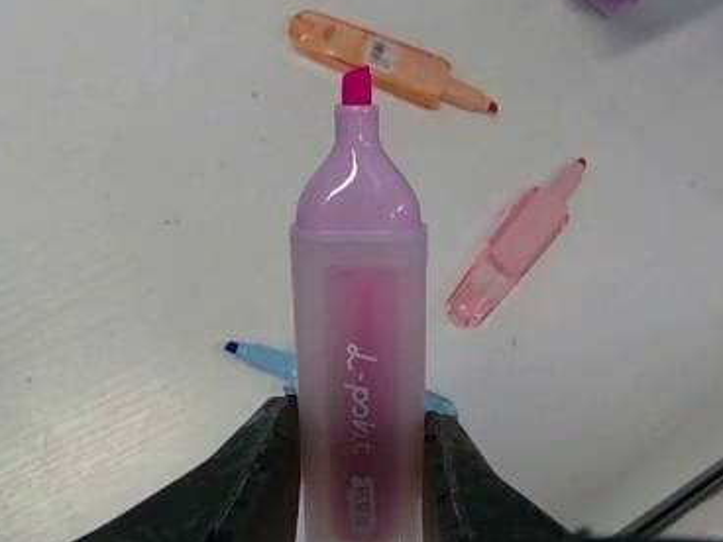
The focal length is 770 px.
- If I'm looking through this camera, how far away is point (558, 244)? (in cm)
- ~40.7 centimetres.
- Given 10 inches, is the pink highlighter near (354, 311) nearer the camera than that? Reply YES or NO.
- YES.
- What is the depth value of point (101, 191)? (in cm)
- ~36.7 centimetres.
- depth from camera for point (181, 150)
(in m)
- ~0.379 metres.
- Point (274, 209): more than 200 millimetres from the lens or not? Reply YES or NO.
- YES.
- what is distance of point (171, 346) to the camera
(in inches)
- ~14.0 inches.
